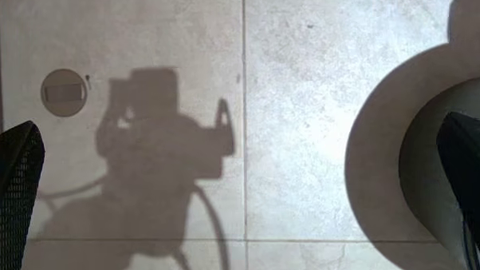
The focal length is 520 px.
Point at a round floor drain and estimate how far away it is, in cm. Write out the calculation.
Location: (64, 89)
Endpoints: (47, 76), (80, 109)
Size in pixels = √((80 − 47)² + (109 − 76)²) = 47 px
True size ≈ 5.8 cm
Depth = focal length × true size / size in pixels = 520 × 5.8 / 47 = 64.2 cm
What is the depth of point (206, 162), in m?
0.626
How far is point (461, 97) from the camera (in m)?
0.499
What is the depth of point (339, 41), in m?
0.595
